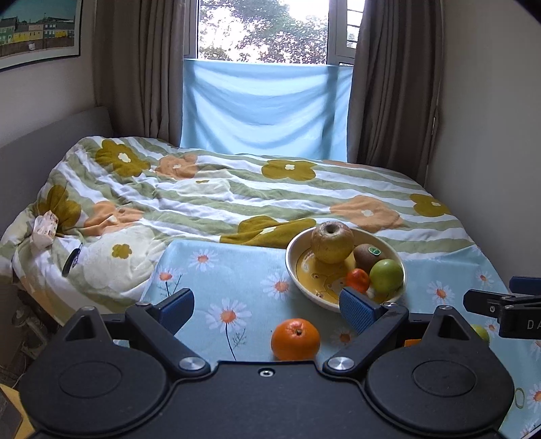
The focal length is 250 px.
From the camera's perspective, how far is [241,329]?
0.319 metres

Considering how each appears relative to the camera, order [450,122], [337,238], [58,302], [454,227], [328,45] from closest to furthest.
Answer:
[337,238] < [58,302] < [454,227] < [450,122] < [328,45]

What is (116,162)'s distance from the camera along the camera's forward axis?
1.048 meters

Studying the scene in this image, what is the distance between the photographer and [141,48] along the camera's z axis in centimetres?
109.8

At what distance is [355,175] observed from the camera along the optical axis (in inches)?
47.76

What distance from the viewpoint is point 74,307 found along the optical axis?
0.579 meters

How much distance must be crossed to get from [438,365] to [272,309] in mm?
308

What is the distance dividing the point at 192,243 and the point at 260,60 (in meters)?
1.447

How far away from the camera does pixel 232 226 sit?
0.856m

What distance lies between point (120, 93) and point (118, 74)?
0.140 m

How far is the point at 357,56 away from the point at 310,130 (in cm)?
60.5

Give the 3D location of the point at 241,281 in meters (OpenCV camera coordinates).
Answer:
(-0.040, 0.075, 0.393)

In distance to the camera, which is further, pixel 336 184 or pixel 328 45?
pixel 328 45

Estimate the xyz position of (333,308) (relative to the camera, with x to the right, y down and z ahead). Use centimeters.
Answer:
(8.8, 9.8, 31.1)

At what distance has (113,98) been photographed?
1.278 metres

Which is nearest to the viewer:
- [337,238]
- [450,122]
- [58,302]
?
[337,238]

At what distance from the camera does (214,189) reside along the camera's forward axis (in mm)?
1049

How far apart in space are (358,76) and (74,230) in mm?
1621

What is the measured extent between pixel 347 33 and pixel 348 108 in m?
0.542

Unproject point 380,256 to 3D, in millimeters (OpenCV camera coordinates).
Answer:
(186, 36, 383)

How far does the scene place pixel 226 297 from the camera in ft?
1.196

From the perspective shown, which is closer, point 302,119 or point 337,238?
point 337,238

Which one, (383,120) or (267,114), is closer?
(383,120)
